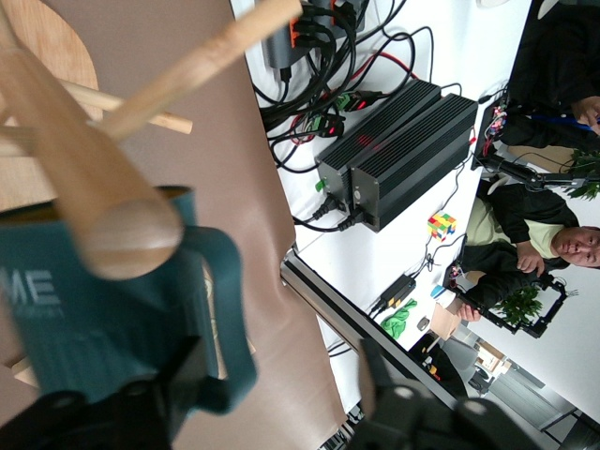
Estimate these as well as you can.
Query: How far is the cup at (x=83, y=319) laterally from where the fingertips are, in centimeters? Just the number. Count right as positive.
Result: -7
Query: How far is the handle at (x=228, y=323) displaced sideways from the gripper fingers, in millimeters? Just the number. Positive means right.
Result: -18
